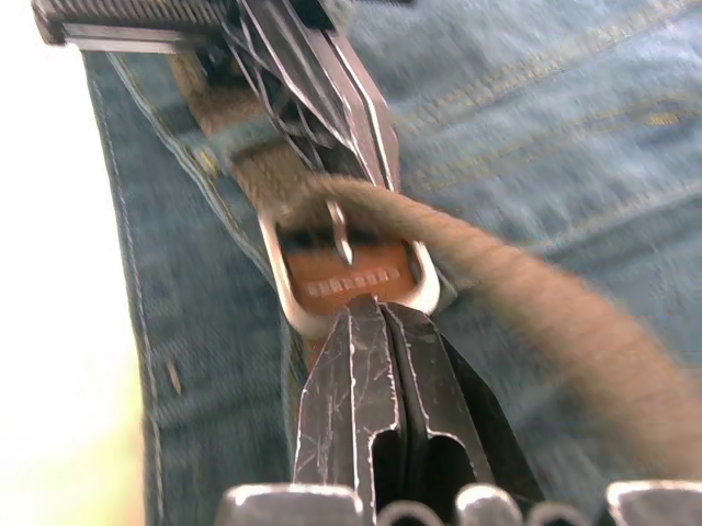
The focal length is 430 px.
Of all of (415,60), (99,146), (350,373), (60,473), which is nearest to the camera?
(350,373)

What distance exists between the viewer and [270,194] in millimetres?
130

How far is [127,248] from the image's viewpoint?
131mm

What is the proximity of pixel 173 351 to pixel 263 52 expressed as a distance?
0.284 ft

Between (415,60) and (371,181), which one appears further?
(415,60)

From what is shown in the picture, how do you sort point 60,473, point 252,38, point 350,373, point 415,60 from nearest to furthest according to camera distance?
point 350,373 < point 60,473 < point 252,38 < point 415,60

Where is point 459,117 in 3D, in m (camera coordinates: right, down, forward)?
(0.041, -0.054, 0.162)

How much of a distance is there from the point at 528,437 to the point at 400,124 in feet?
0.370

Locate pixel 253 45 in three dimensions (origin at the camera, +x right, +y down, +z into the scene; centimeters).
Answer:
(-2.8, -6.2, 12.3)

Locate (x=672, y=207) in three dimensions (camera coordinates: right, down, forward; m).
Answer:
(0.105, -0.017, 0.139)

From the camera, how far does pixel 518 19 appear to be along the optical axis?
0.195 metres

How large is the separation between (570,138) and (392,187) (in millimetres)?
80

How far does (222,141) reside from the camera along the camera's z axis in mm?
146

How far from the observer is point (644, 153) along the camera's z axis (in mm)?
150

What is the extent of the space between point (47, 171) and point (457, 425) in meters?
0.157

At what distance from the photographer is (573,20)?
19.5 centimetres

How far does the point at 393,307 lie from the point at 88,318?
87mm

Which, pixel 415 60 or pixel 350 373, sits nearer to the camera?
pixel 350 373

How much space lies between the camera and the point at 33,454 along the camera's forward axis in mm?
103

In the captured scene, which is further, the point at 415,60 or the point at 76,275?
the point at 415,60

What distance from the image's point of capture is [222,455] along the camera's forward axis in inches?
4.05

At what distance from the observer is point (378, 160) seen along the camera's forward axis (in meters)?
0.121

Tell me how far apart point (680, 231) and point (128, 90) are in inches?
7.95
